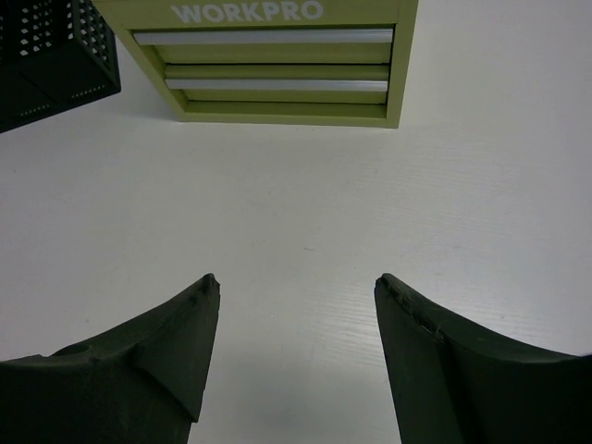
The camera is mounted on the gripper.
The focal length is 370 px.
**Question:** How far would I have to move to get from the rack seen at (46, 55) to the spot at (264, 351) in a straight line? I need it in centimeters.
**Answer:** Looks like 42.1 cm.

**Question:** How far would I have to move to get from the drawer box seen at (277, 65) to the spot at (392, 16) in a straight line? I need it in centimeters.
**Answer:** Looks like 12.7 cm.

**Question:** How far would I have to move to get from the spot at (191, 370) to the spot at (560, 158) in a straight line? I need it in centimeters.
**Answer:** Looks like 41.9 cm.

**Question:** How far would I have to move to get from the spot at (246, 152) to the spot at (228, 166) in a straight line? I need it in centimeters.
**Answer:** Looks like 2.7 cm.

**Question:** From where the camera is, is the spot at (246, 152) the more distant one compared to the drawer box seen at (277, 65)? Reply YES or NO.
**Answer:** YES

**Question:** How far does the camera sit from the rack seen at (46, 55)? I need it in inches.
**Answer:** The camera is 16.7 in from the rack seen at (46, 55).

